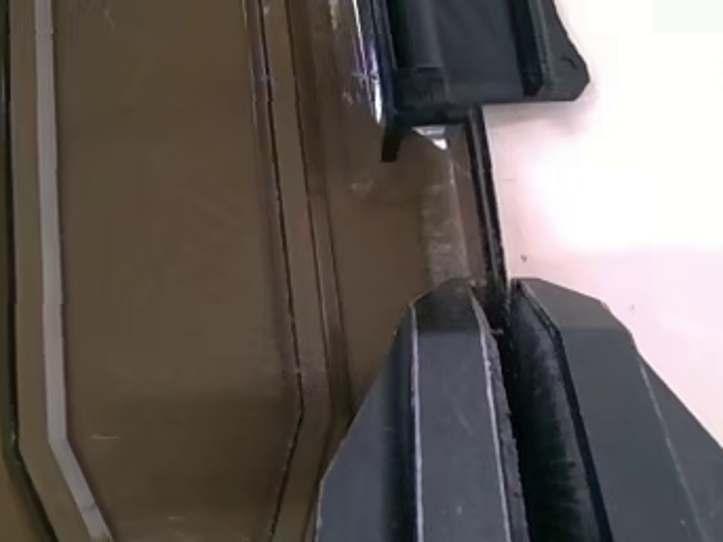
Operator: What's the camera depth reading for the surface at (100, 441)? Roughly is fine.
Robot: about 10cm
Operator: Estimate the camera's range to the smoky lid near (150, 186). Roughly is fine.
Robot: about 11cm
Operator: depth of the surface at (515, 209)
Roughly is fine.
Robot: about 11cm
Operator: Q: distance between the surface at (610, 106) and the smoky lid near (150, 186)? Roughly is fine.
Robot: about 7cm
